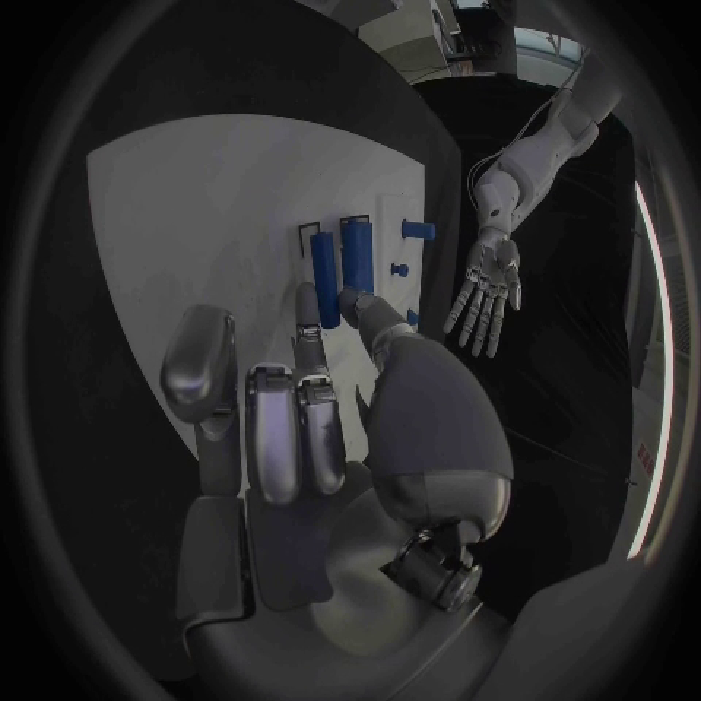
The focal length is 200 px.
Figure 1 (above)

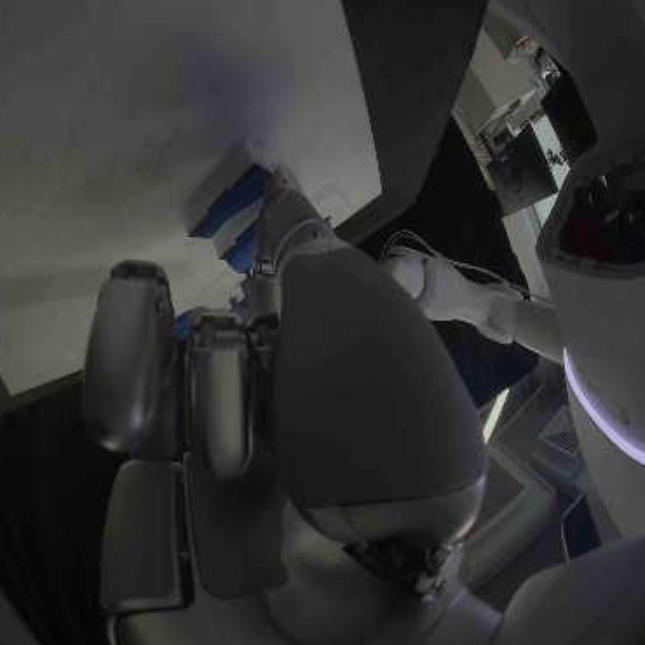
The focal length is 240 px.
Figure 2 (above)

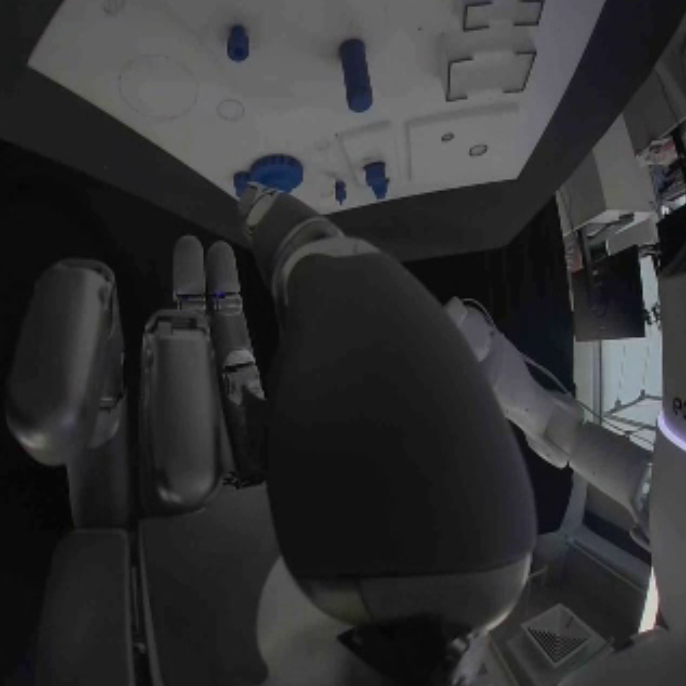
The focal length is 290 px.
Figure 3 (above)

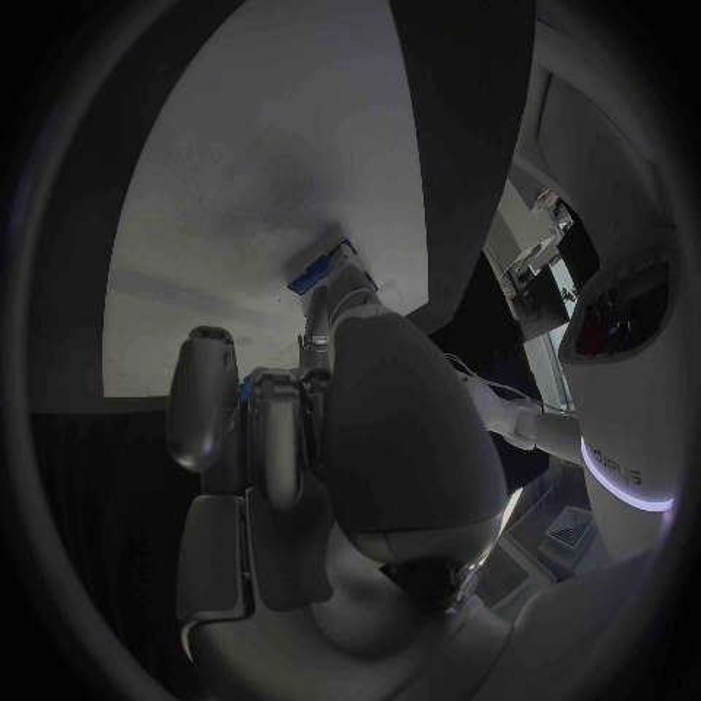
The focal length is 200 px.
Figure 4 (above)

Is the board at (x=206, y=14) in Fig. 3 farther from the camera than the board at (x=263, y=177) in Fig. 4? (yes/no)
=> yes
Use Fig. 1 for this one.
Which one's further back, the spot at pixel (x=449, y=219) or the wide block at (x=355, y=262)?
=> spot at pixel (x=449, y=219)
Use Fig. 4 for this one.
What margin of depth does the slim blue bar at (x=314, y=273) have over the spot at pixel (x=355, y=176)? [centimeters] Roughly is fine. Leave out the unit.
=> 5
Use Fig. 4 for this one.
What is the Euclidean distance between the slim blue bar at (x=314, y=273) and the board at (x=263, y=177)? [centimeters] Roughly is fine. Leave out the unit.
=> 7
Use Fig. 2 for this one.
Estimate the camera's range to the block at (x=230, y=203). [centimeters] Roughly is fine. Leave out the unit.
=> 13
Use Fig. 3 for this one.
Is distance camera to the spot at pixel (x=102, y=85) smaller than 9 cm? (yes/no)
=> no
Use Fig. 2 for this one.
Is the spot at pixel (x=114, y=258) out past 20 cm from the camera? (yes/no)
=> no
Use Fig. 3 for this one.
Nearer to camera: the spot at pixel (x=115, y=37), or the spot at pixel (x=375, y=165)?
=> spot at pixel (x=115, y=37)
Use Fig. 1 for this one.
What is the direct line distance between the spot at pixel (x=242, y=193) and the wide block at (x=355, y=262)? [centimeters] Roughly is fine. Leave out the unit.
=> 10
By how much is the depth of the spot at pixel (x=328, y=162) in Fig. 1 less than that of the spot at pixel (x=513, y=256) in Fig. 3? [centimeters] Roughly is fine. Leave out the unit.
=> 116
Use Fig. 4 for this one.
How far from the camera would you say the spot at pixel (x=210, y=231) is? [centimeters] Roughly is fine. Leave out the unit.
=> 9
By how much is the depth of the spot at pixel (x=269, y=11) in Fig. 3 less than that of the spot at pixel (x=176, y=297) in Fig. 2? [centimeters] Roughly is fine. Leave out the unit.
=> 12
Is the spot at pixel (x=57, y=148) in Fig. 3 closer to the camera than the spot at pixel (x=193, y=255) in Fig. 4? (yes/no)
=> no
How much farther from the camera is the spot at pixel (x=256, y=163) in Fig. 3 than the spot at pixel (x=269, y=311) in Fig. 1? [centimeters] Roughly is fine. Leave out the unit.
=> 13
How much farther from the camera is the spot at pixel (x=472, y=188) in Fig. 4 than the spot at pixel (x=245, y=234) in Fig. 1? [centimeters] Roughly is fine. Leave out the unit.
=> 3
